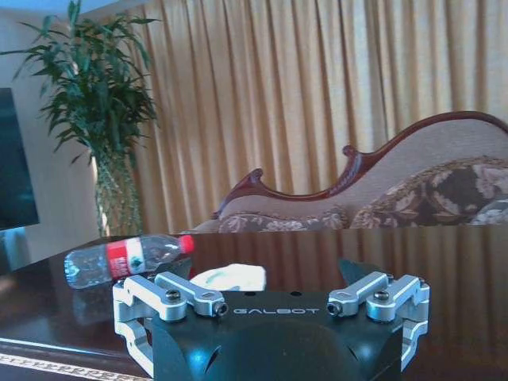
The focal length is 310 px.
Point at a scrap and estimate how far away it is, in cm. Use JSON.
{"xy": [228, 277], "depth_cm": 38.4}
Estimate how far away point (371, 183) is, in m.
1.69
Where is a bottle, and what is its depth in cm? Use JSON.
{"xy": [128, 257], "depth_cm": 51.2}
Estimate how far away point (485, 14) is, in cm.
189.0
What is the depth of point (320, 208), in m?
1.78
